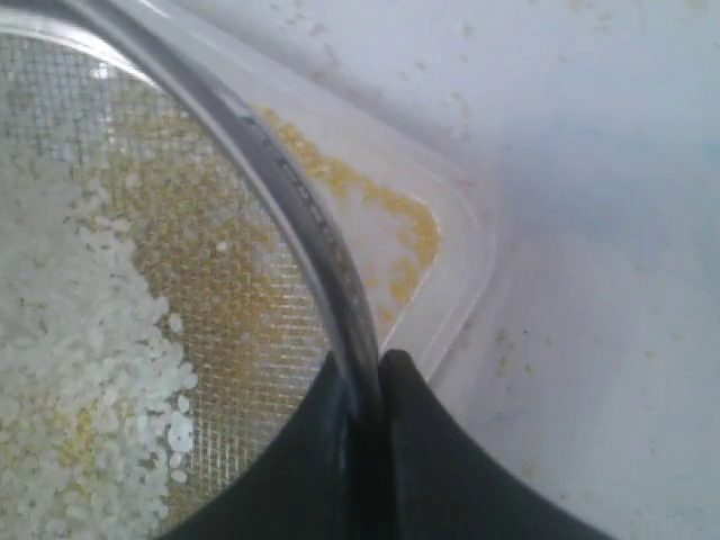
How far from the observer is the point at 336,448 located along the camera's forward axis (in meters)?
0.08

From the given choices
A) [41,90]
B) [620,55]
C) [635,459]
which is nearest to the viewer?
[41,90]

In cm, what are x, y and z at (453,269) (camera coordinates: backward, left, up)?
(-18.1, -3.1, -0.7)

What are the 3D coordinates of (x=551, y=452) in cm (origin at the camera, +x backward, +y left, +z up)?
(-19.1, -6.6, -7.0)

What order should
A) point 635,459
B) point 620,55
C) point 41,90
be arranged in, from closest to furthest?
point 41,90 → point 620,55 → point 635,459

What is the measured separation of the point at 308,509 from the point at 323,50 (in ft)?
0.47

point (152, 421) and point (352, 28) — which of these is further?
point (352, 28)

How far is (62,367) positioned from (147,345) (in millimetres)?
23

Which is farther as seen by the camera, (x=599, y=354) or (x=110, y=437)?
(x=599, y=354)

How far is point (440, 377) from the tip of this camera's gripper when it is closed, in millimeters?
74

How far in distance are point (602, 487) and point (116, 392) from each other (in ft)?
0.52

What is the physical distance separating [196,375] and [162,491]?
0.108 ft

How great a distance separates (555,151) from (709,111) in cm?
4.4

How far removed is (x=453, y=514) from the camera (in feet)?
0.20

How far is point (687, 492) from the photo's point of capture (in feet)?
0.61

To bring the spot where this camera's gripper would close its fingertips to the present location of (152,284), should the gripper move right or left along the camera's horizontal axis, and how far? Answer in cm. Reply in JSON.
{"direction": "left", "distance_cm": 5.5}

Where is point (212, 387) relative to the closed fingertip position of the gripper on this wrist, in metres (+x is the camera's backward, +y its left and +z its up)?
(-0.024, 0.040, -0.003)

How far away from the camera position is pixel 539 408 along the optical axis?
0.19 metres

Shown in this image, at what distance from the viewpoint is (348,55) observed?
0.17 meters

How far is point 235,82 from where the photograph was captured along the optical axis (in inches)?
7.06

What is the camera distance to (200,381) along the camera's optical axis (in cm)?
14.5

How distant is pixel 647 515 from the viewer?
191mm

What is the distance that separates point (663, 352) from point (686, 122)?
72mm

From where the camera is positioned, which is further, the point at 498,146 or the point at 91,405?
the point at 498,146

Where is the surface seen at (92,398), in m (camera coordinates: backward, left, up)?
(-0.148, 0.070, -0.040)

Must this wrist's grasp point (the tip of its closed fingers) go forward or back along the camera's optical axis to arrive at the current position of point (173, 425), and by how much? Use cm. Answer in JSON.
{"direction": "forward", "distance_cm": 2.7}

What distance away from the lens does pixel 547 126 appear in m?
0.17
